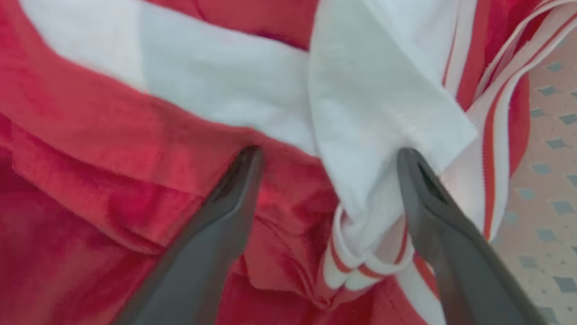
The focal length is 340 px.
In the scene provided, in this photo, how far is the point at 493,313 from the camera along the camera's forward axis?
6.0cm

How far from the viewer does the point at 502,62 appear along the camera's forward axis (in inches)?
5.53

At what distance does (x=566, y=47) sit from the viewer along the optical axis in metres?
0.146

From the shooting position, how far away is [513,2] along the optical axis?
0.484ft

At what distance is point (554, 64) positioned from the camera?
15.2 centimetres

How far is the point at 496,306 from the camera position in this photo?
0.060m

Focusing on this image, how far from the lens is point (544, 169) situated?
0.471 feet
